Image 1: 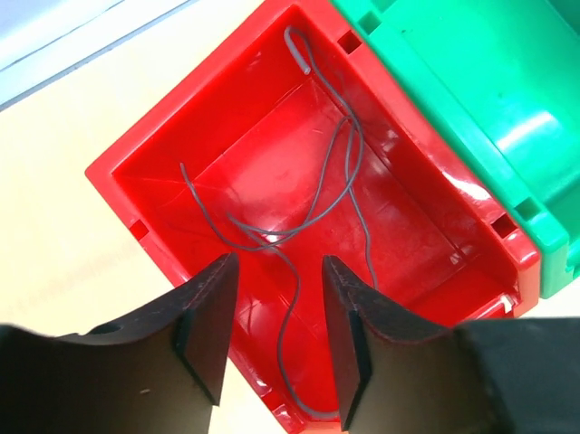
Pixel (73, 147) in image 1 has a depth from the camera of 230 millimetres.
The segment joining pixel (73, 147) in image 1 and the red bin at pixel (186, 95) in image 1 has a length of 137 millimetres.
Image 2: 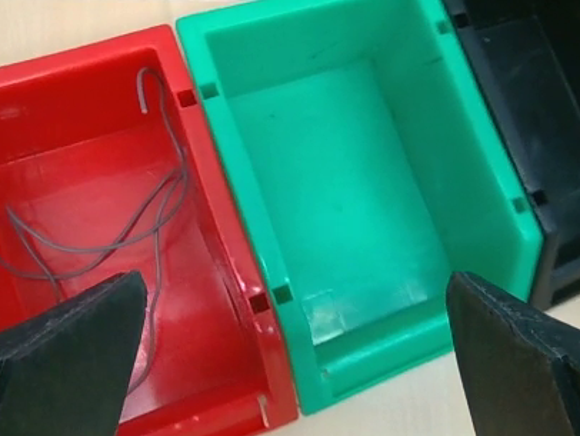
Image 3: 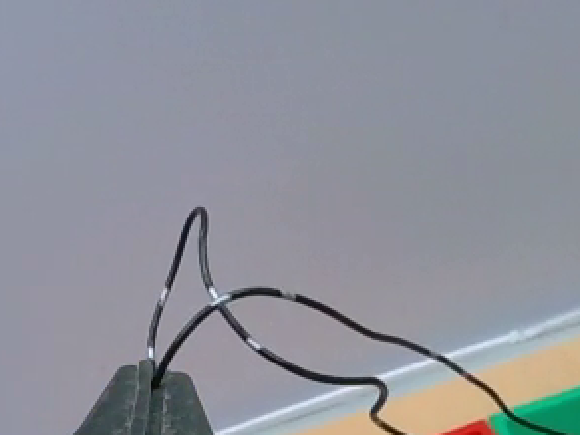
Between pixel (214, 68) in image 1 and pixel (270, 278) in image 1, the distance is 123 millimetres.
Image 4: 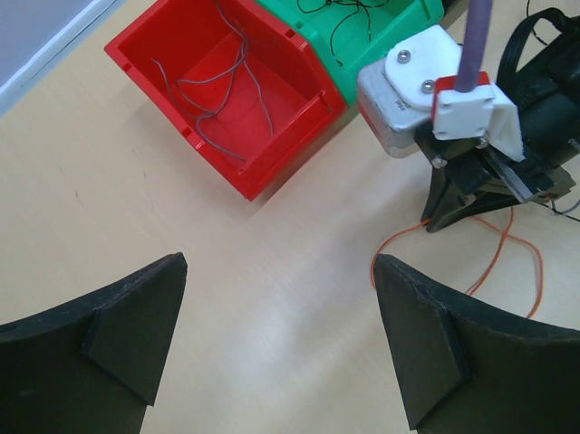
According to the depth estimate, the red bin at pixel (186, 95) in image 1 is 139 millimetres from the camera.
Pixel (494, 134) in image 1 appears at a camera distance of 194 millimetres.
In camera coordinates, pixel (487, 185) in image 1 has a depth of 129 millimetres.
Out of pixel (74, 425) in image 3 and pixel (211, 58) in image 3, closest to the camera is pixel (211, 58) in image 3.
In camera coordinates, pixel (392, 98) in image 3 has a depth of 694 millimetres.
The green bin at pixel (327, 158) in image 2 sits 312 millimetres from the camera.
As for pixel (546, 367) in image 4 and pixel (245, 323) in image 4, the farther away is pixel (245, 323) in image 4.
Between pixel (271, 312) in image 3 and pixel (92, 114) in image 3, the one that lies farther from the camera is pixel (271, 312) in image 3.
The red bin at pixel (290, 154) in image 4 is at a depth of 303 millimetres.
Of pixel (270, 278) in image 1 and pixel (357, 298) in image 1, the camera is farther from pixel (270, 278) in image 1.
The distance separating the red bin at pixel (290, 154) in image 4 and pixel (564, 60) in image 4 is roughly 189 millimetres.
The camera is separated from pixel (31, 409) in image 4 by 65 millimetres.
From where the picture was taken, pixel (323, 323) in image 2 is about 294 millimetres away.
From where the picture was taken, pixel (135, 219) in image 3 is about 688 millimetres away.
